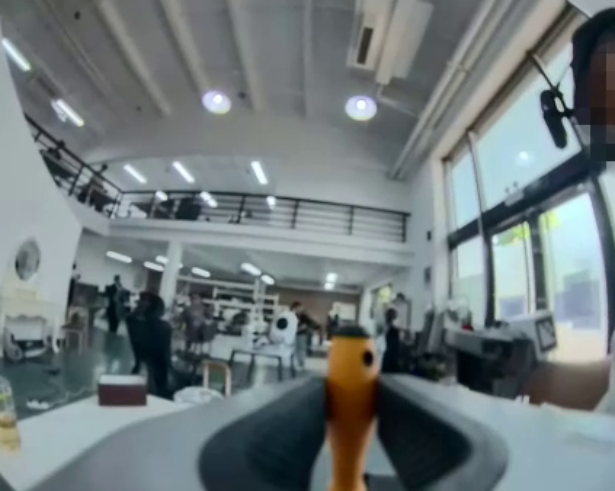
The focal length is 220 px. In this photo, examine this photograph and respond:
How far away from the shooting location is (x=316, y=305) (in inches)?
272.37

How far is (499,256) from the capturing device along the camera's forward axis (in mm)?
2103

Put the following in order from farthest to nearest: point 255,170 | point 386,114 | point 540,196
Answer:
point 255,170
point 386,114
point 540,196

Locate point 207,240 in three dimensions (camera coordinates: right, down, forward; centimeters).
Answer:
(-214.8, -13.4, 464.2)

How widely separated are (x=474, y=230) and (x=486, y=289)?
948mm

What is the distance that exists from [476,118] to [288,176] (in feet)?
13.491

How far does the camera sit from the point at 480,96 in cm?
236.8

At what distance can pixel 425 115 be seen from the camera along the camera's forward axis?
3283mm

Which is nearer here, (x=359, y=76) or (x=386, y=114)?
(x=359, y=76)

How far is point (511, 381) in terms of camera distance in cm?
18.8

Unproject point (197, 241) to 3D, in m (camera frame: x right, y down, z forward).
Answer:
(-2.395, -0.110, 4.661)

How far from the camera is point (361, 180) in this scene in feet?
16.859

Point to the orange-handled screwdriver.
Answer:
[349, 400]

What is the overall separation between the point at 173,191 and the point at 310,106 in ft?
13.058

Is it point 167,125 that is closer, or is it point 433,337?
point 433,337

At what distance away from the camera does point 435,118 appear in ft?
10.674

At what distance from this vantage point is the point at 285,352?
217.7 centimetres

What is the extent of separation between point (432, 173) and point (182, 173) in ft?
26.710
